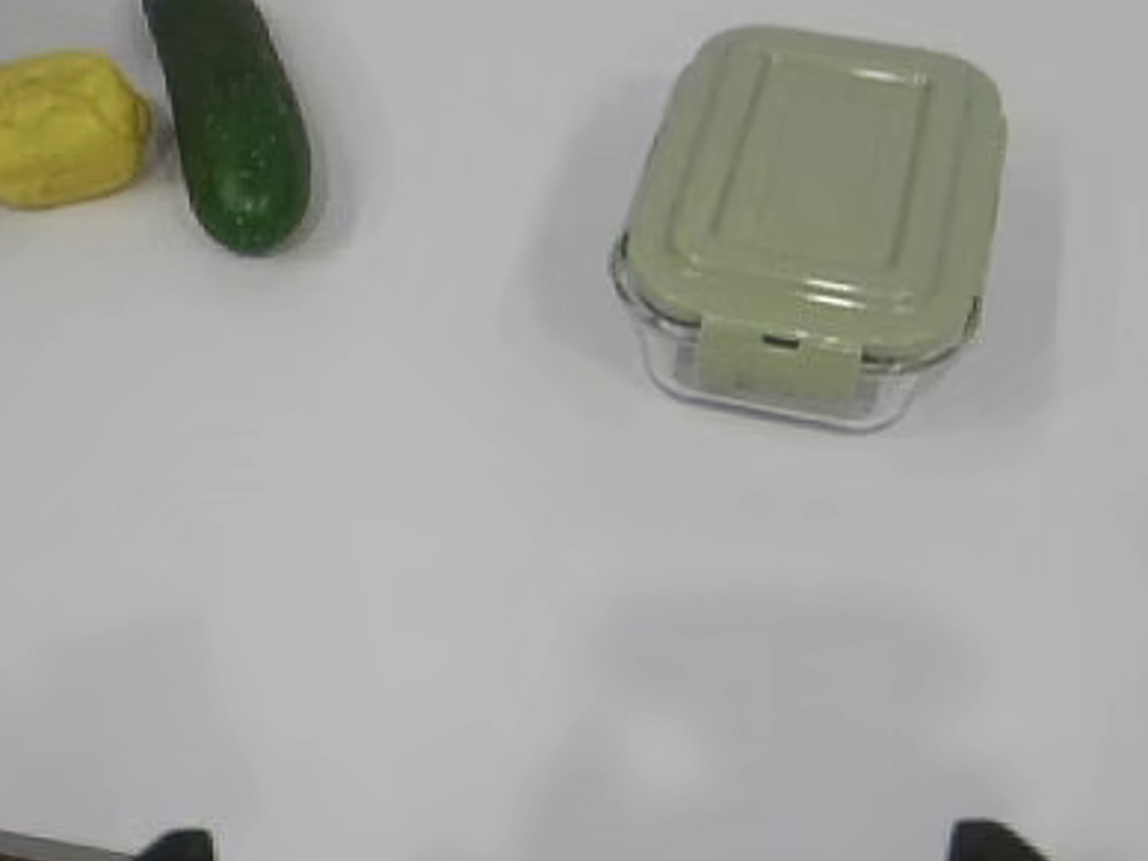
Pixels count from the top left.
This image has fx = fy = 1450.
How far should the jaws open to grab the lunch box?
About 11 cm.
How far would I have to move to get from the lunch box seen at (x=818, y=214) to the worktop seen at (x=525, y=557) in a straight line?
About 13 cm.
